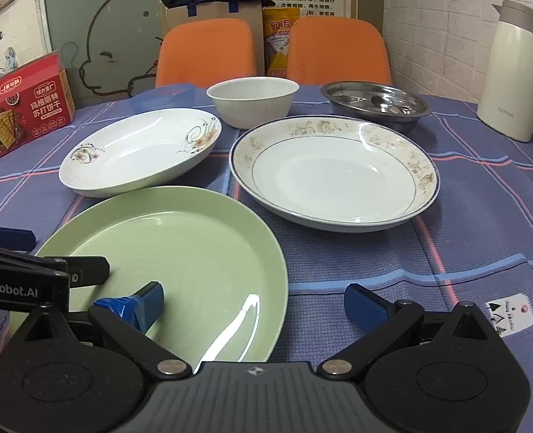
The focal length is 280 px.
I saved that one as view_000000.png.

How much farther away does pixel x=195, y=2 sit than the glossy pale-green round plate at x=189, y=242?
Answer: around 707 mm
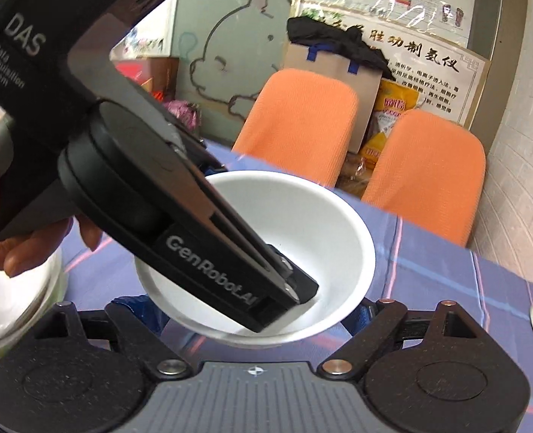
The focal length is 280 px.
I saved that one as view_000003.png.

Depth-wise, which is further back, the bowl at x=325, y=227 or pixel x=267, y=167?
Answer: pixel x=267, y=167
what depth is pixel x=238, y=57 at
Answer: around 1383 mm
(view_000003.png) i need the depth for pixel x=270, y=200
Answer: around 159 mm
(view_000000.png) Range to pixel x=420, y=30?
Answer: around 751 mm
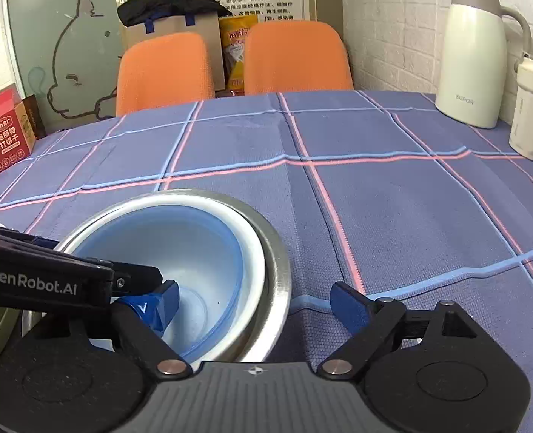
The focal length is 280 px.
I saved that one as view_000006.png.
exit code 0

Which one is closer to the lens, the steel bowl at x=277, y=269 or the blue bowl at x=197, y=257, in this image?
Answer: the steel bowl
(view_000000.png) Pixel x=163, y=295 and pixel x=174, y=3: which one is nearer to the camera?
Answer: pixel x=163, y=295
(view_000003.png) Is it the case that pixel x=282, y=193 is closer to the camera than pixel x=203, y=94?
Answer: yes
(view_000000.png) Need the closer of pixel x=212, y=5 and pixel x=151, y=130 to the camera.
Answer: pixel x=151, y=130
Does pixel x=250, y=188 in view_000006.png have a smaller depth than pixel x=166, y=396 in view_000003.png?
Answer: no
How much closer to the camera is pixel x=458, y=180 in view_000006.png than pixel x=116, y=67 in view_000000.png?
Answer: 1026 mm
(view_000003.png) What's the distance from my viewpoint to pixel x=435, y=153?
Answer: around 742 mm
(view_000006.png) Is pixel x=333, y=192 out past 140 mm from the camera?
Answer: yes
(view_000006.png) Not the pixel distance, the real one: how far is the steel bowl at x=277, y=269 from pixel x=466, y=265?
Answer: around 143 mm
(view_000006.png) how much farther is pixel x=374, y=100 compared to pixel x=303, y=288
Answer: around 285 mm
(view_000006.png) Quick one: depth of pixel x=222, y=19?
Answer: around 1035 mm
